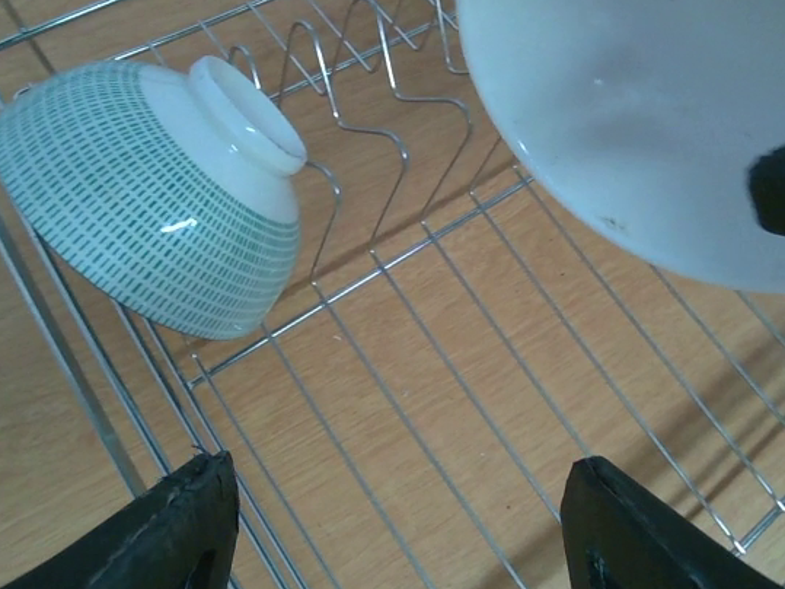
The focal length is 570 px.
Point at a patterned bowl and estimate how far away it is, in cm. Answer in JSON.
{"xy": [149, 172], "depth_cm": 16.2}
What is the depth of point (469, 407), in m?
0.278
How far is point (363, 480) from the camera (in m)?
0.259
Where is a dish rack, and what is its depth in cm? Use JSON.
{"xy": [460, 344], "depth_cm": 28.8}
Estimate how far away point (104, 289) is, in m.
0.164
